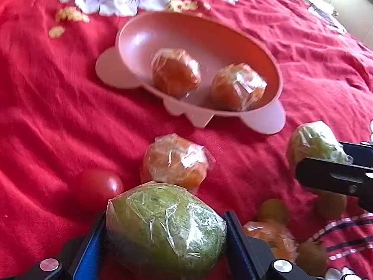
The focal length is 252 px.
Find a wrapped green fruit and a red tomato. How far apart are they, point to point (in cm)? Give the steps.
Wrapped green fruit: pixel (165, 239), depth ≈ 8.9 cm
Red tomato: pixel (100, 188), depth ≈ 12.9 cm
Difference in the image plane ≈ 3.7 cm
Depth difference = 12.9 - 8.9 = 4.0 cm
Total distance = sqrt(difference in the image plane^2 + depth difference^2) = sqrt(3.7^2 + 4.0^2) = 5.4 cm
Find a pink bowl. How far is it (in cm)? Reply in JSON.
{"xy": [132, 39], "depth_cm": 21.0}
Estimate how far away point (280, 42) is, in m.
0.293
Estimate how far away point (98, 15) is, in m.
0.245
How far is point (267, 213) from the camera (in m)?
0.149
